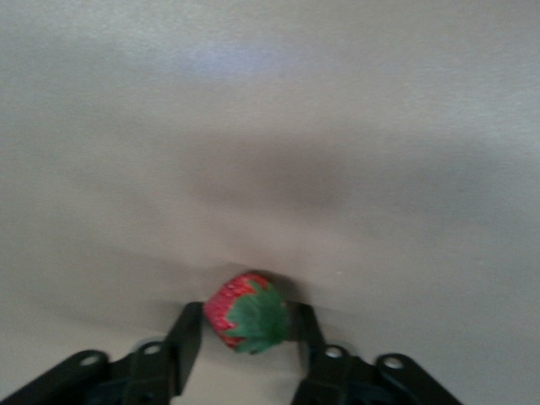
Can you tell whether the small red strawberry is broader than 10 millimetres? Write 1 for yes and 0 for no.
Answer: 1
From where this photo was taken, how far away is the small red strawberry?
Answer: 127 millimetres
